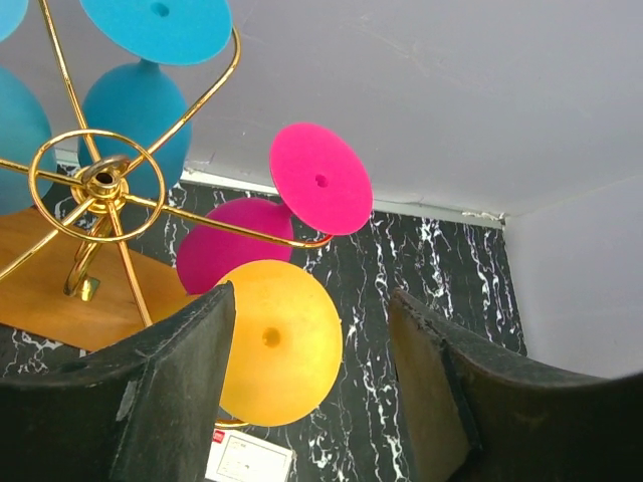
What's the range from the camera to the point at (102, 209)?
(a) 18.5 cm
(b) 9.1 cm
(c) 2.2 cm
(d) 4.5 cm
(a)
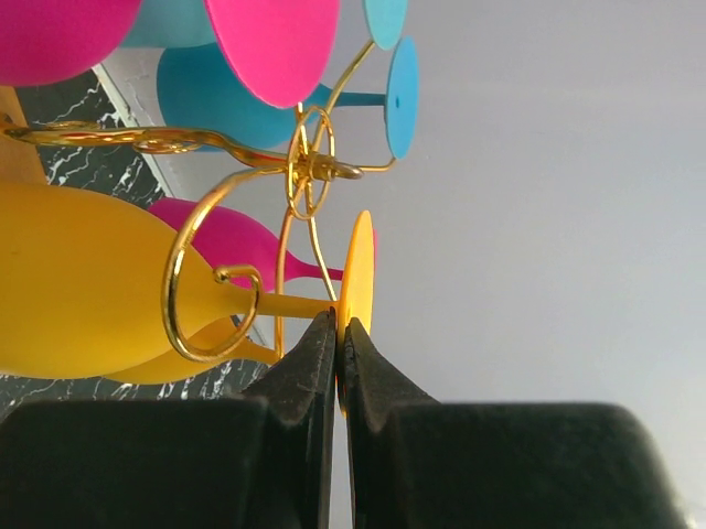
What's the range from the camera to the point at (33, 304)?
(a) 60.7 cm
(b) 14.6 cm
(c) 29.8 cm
(b)
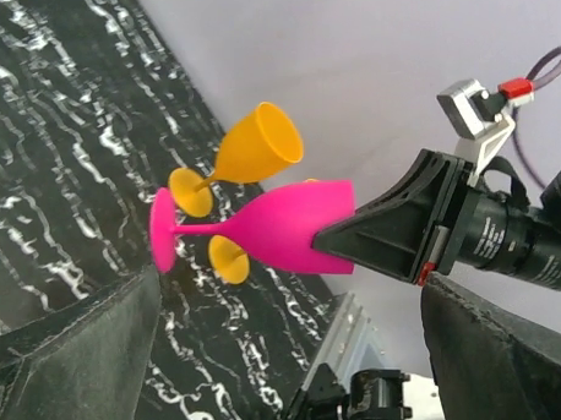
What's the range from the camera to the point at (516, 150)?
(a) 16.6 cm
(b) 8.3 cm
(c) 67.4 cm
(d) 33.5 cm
(c)
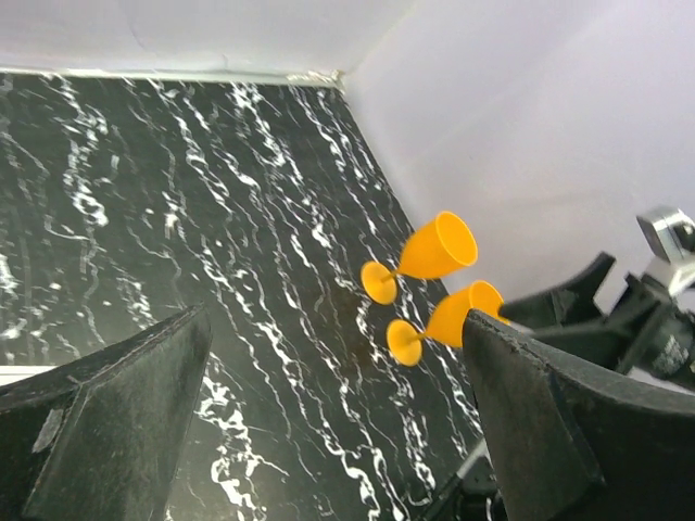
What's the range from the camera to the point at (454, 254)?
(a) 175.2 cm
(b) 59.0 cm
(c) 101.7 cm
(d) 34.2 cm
(b)
